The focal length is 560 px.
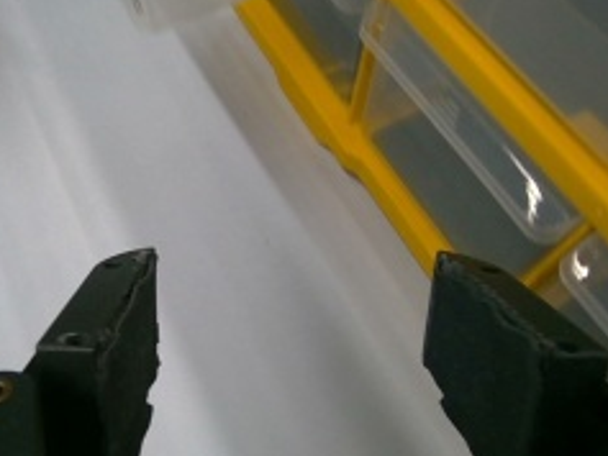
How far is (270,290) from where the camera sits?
0.279 meters

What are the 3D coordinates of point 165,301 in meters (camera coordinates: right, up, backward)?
(-0.070, -0.037, -0.272)

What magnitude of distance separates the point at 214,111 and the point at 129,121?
0.168 feet

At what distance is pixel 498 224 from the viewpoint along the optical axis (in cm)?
24.3

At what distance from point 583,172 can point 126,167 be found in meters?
0.227

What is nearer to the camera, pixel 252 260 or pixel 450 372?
pixel 450 372

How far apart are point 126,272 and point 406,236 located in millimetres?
216

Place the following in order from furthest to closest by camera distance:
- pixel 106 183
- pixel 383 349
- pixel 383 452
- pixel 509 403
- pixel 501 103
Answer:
pixel 106 183 > pixel 383 349 > pixel 383 452 > pixel 501 103 > pixel 509 403

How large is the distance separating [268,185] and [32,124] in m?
0.150

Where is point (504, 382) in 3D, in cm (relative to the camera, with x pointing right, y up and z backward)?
(2.7, -2.1, -7.9)

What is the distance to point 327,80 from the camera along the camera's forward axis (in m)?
0.314

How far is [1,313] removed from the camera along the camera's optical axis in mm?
263

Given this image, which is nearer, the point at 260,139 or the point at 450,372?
the point at 450,372

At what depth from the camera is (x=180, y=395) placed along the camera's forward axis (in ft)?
0.821

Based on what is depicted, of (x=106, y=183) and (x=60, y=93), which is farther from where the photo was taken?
(x=60, y=93)

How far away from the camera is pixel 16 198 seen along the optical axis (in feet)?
0.971

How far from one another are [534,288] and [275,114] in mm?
175

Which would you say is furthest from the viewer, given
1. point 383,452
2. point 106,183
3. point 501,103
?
point 106,183

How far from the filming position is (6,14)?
36.7cm

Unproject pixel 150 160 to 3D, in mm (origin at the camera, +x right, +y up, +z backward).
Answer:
(-89, 39, -314)

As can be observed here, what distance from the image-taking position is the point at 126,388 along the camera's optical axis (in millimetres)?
77

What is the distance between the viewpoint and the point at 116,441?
71 millimetres

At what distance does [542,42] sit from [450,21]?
0.112 feet
